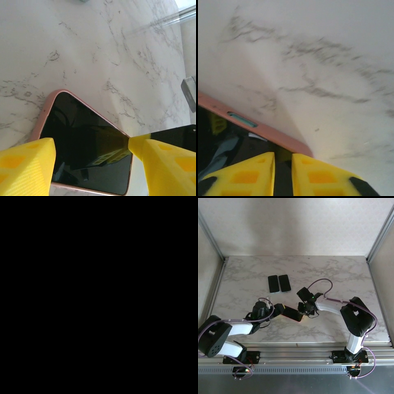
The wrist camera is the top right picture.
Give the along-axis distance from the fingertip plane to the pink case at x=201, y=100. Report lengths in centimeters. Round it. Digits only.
2

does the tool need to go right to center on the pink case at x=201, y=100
No

